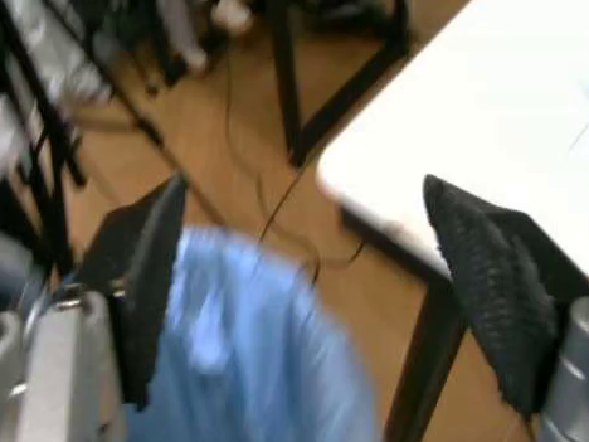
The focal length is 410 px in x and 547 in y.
From pixel <237, 63>, how far is pixel <572, 217> in metres?

I get 1.96m.

Give the depth of pixel <350, 263> relative to the camera. Report lengths in metres.

Pixel <350, 263> sits about 1.28m away.

How far away does pixel <415, 149> sit from the point where this was shot in metres?

Roughly 0.33m from the viewpoint.

Is the distance from the camera to pixel <207, 106> smaller than the distance from the camera to pixel <572, 217>? Answer yes or no.

no

Pixel <378, 153> is less than 0.6m from camera, true? Answer yes or no.

yes

What's the camera depth reading for pixel <350, 42> in metres?

It's roughly 2.04m from the lens.

Say the depth of pixel <237, 63>. Report lengths in metres.

The depth is 2.08m.

